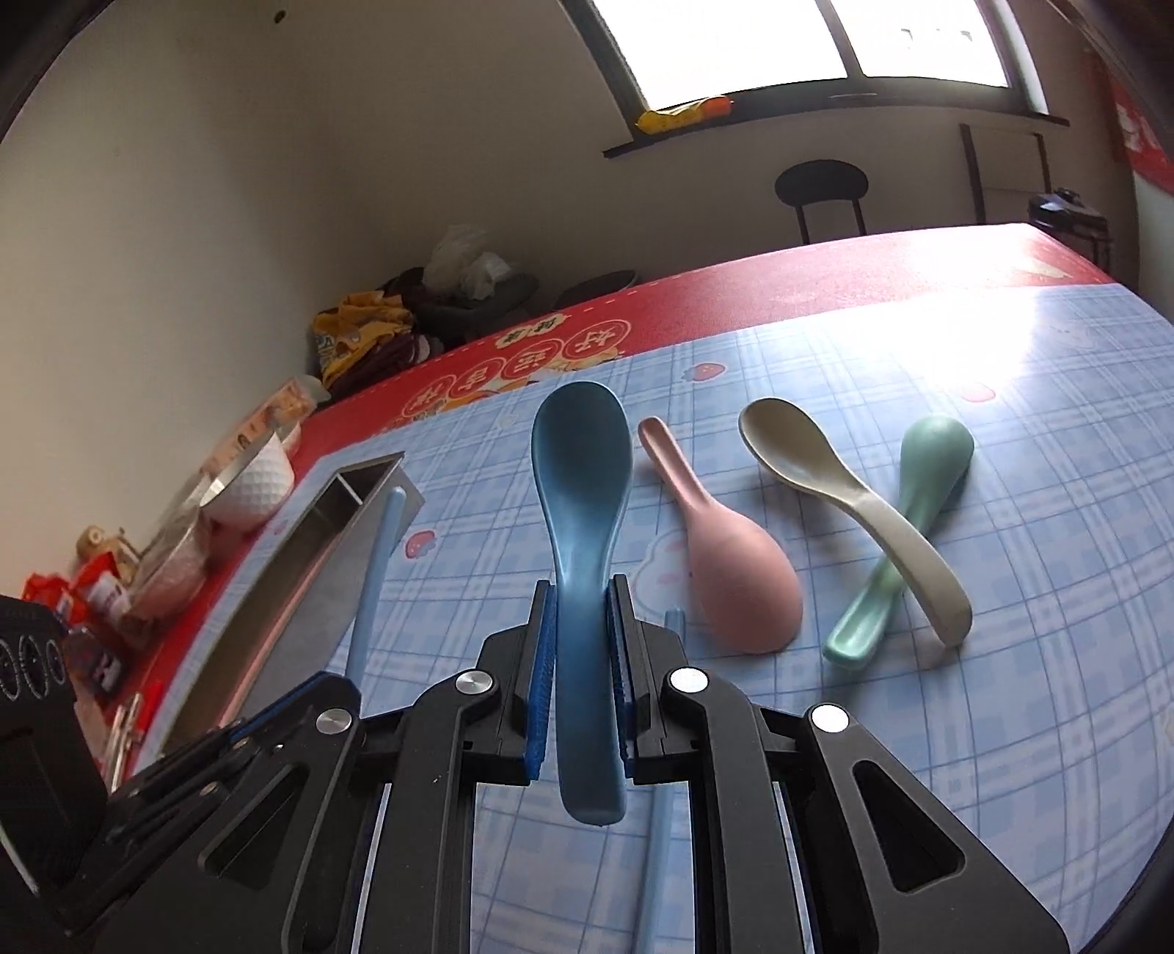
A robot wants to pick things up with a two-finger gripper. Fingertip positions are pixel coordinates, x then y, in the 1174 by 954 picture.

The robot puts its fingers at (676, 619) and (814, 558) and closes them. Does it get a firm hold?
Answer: Yes

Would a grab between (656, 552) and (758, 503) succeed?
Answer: Yes

